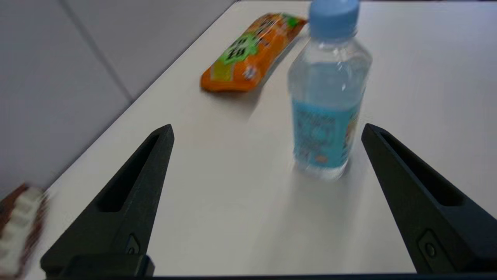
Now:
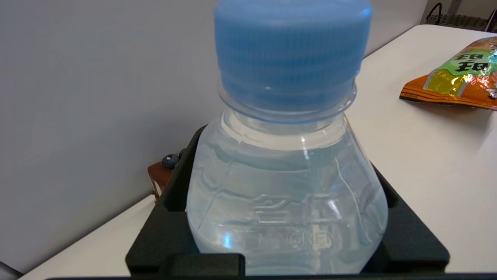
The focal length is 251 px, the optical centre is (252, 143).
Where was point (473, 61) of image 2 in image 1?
[238, 47]
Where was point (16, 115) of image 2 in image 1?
out of view
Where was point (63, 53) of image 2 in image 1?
out of view
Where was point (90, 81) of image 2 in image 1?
out of view
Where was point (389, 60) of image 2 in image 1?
[203, 49]
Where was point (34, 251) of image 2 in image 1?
out of view
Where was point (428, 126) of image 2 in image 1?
[217, 112]
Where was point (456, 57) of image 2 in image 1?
[232, 44]
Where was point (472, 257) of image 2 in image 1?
[218, 219]
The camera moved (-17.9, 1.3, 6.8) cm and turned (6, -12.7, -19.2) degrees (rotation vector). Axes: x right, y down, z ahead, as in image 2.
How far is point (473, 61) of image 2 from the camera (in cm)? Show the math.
In image 1: (238, 47)
Lens distortion: small
Without the rotation = (238, 47) rotated by (-6, 12.7, 19.2) degrees = (321, 84)
Disparity in x = 321 - 473 = -152 px
Pixels from centre = 321 - 252 = 69 px
Depth = (focal length * move right - pixels from centre * move ahead) / disparity = (251 * (-17.9) - 69 * 6.8) / (-152) = (-4492.9 - 469.2) / (-152) = -4962.1 / (-152) = 32.6 cm
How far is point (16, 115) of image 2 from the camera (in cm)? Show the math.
In image 1: out of view, so can't triangulate
Estimated depth ~ 17.2 cm
